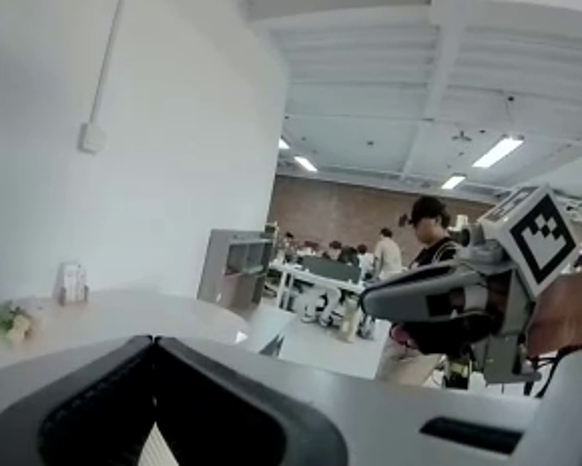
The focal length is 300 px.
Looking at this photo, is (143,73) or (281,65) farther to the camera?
(281,65)

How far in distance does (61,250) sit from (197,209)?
0.864m

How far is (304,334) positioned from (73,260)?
3.798m

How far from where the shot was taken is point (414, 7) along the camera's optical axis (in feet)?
4.759

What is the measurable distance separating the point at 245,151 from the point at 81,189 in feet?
4.511

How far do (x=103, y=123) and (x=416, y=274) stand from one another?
1020 millimetres

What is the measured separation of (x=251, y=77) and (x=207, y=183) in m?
0.888

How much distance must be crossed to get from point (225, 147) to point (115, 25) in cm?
103.0

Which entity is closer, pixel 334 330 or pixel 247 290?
pixel 247 290

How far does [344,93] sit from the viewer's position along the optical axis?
3.243m

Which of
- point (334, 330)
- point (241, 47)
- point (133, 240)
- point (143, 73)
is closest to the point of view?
point (143, 73)

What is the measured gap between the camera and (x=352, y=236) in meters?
5.707

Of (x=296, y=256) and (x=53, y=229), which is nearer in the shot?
(x=53, y=229)

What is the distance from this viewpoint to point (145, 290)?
131.1 cm

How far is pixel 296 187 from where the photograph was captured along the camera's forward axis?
5.777 metres

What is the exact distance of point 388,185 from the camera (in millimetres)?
5735

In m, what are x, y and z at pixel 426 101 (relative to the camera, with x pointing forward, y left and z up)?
(2.935, -1.380, 1.198)

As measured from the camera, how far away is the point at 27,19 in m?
0.485

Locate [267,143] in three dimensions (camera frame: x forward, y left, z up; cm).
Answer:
(246.8, 16.2, 72.5)

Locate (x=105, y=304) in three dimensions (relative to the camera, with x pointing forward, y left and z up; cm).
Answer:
(94.2, 63.4, -28.0)

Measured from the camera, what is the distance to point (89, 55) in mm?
728

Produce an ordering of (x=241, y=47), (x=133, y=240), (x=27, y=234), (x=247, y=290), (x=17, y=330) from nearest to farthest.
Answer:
(x=17, y=330), (x=27, y=234), (x=133, y=240), (x=241, y=47), (x=247, y=290)

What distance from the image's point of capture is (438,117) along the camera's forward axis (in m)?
3.165
